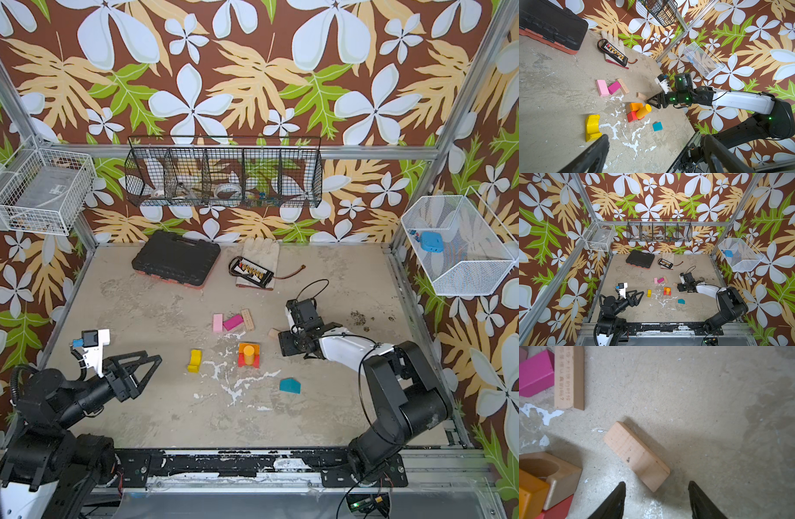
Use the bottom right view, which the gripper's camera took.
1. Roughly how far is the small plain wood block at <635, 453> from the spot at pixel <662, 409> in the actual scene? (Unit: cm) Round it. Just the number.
5
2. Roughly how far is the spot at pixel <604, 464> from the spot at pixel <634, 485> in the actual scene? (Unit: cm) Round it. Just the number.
4
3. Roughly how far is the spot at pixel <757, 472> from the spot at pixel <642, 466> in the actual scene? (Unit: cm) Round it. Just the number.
12
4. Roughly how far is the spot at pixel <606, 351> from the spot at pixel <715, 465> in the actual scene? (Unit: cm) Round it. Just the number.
18
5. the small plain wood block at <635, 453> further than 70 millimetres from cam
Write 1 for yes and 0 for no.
1
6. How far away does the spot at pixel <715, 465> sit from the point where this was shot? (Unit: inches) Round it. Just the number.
4
